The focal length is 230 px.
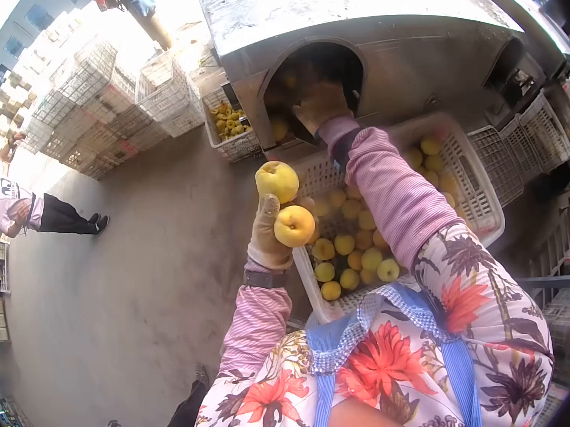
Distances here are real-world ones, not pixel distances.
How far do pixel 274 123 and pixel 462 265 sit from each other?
1.325ft

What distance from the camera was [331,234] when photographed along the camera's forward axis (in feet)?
2.41

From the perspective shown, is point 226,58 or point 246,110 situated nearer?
point 226,58

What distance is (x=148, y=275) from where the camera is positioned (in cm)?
155.6

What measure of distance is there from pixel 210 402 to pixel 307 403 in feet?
0.43

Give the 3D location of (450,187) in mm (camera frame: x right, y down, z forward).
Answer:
(482, -73, 548)

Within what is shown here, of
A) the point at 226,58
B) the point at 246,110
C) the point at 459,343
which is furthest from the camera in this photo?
the point at 246,110

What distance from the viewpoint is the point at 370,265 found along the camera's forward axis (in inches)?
23.73

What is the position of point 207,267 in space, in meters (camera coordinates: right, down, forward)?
(-0.510, 0.361, 1.465)

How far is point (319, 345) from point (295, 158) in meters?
0.36

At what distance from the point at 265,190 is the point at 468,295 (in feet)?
0.92

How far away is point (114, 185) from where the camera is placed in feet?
6.18

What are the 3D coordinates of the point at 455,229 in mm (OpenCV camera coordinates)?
(187, 18, 204)

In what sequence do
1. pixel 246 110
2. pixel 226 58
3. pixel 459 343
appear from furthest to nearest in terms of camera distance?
pixel 246 110, pixel 226 58, pixel 459 343

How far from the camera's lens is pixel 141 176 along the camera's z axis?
6.000 ft

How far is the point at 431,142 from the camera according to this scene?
0.56m

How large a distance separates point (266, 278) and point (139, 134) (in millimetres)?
1950

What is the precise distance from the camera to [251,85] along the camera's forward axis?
27.2 cm

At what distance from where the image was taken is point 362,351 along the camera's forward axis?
208 millimetres

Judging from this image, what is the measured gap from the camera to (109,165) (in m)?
1.85

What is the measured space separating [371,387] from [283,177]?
27.6cm
